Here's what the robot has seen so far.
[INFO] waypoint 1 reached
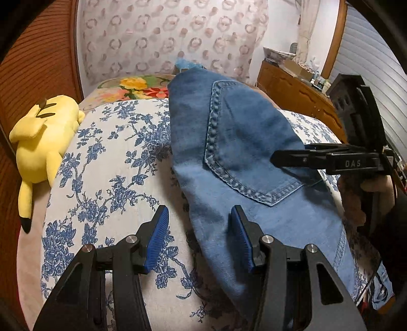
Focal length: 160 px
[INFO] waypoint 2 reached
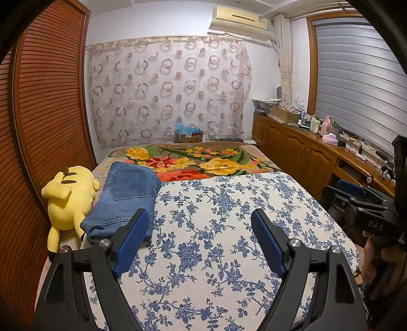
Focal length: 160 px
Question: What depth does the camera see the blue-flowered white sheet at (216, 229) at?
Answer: 0.327 meters

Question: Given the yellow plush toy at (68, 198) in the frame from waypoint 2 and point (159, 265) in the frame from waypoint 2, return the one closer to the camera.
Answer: point (159, 265) in the frame from waypoint 2

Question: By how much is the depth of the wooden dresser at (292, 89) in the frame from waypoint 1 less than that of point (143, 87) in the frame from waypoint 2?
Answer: 0.338 meters

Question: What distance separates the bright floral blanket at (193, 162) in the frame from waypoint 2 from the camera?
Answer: 1.066 meters

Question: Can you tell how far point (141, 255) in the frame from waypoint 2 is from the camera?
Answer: 0.260 meters

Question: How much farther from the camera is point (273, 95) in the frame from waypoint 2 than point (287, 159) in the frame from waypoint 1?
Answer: 1.841 meters

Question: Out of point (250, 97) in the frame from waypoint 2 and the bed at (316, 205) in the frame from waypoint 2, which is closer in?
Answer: the bed at (316, 205) in the frame from waypoint 2

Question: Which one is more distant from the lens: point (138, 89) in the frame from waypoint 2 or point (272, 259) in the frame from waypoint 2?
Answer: point (138, 89) in the frame from waypoint 2

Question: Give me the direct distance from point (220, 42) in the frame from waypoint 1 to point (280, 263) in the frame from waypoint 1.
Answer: 2.056 meters

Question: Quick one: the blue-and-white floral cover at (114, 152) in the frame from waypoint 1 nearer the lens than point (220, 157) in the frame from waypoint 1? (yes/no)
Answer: no

